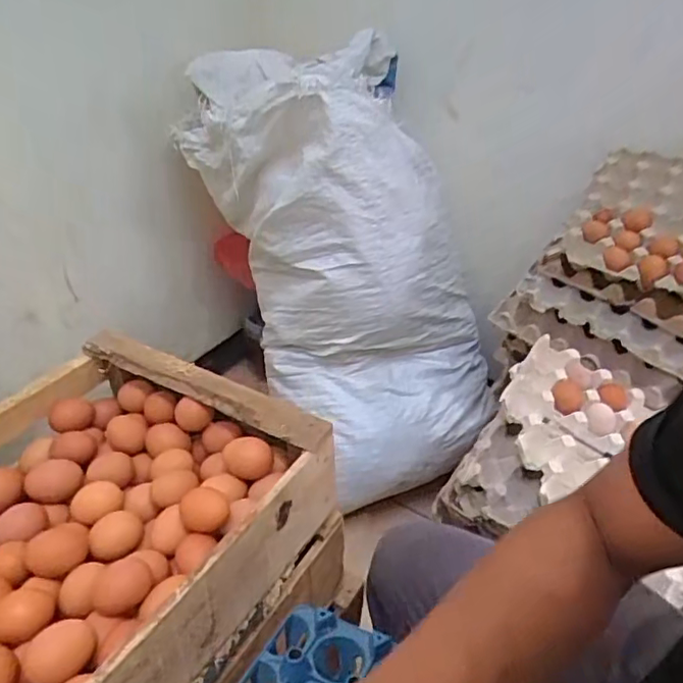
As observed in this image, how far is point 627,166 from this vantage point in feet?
3.236

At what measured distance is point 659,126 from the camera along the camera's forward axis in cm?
98.7

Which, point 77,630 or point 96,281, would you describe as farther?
point 96,281

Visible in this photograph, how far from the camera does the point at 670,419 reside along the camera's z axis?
1.119ft

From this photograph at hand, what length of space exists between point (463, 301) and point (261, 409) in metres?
0.713

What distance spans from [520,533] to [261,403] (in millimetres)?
350

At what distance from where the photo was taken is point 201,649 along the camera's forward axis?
518 mm

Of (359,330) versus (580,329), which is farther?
(359,330)

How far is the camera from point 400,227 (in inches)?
40.36

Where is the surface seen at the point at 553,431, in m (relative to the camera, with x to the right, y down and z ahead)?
(0.273, 0.117, 0.764)

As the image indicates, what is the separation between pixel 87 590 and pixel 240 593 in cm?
13.4

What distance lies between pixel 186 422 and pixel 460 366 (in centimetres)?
69.7

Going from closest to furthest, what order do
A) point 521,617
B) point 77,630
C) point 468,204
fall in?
point 521,617
point 77,630
point 468,204

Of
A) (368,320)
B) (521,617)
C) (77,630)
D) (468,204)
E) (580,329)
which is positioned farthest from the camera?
(468,204)

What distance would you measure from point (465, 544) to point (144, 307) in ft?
3.370

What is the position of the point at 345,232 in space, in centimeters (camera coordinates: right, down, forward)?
(0.6, -18.2, 99.2)

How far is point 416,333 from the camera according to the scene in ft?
3.798

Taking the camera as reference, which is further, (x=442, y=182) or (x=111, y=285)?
(x=111, y=285)

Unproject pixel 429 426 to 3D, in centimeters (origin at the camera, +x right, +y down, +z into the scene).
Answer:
(17.2, 16.6, 115.5)

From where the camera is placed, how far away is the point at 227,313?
60.38 inches

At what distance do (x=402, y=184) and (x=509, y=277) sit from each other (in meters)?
0.511

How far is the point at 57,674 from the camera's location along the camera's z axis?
46.4cm

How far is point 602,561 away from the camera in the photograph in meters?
0.346
